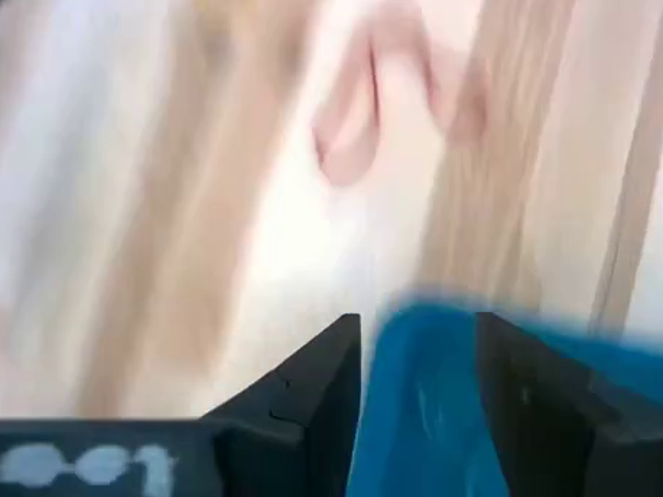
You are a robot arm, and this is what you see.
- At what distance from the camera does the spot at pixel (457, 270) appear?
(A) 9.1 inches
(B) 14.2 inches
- (A) 9.1 inches
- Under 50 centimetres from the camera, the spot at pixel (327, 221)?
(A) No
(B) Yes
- (B) Yes
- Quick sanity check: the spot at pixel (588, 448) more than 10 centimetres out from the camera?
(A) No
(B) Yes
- (A) No
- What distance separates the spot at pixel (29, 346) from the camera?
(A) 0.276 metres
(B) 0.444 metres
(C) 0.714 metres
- (A) 0.276 metres
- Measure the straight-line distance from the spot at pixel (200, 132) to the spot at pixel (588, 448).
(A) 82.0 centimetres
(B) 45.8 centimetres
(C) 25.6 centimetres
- (C) 25.6 centimetres
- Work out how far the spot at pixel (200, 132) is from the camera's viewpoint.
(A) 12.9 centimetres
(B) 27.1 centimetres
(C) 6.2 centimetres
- (B) 27.1 centimetres
